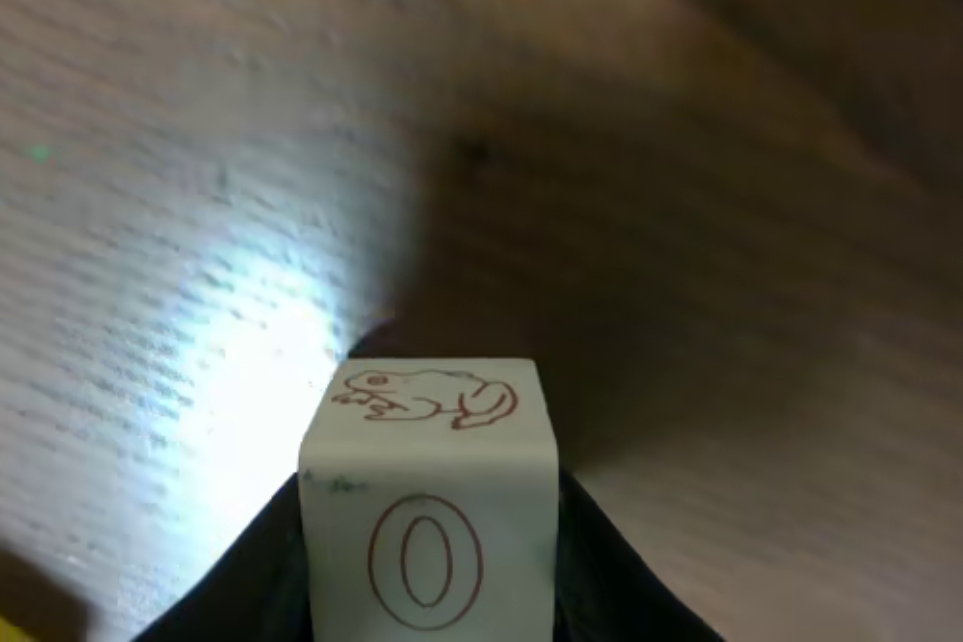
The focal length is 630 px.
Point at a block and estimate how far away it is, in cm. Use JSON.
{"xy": [428, 465], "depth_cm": 7.3}
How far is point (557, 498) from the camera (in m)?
0.07
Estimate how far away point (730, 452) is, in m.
0.10
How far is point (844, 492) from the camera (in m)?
0.10
